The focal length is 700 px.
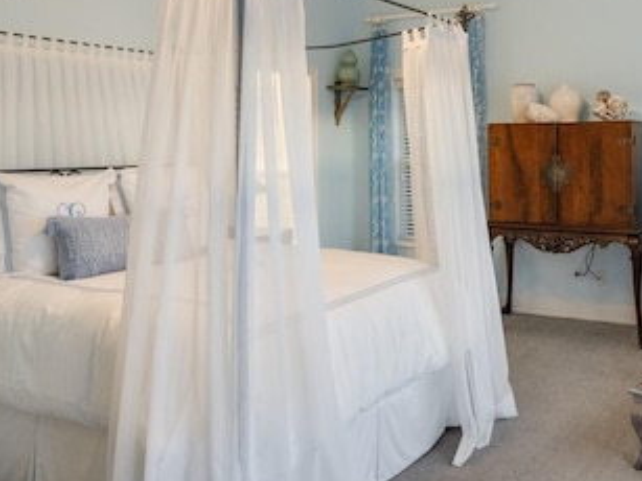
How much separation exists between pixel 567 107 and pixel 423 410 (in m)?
2.71

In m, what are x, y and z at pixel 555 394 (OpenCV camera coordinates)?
(1.29, 0.85, 3.76)

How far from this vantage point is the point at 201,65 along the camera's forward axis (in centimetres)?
219

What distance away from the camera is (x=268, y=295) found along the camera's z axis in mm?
2256

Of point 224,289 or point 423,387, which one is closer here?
point 224,289

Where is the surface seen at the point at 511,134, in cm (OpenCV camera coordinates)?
(140, -77, 491)

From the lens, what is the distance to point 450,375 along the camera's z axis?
3.28 metres

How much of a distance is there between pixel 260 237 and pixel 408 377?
1024 mm

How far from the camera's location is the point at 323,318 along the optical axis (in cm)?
233

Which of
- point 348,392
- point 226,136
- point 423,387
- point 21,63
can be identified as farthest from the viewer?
point 21,63

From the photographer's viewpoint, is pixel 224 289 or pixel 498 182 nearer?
pixel 224 289

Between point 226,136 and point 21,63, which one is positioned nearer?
point 226,136

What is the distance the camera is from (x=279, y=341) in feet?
7.38

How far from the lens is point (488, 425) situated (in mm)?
3230

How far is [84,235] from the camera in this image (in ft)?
11.0

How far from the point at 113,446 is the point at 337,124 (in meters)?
4.26

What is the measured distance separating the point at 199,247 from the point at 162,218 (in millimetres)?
143

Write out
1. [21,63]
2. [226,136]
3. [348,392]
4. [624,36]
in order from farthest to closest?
[624,36] > [21,63] > [348,392] > [226,136]

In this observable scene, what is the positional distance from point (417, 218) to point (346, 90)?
296 centimetres

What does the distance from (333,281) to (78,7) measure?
94.0 inches

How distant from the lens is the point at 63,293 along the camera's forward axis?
293cm

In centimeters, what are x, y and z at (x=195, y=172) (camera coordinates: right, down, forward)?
(-37, -21, 220)

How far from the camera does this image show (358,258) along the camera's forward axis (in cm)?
356
